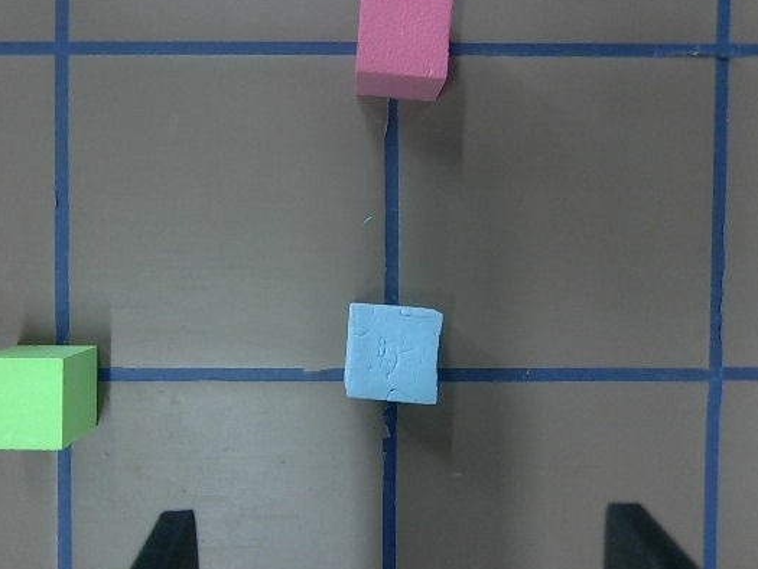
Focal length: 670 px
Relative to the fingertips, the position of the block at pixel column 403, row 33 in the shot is higher.
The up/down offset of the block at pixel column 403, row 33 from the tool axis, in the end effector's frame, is 184 millimeters up.
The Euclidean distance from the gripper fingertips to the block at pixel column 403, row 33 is 344 millimeters.
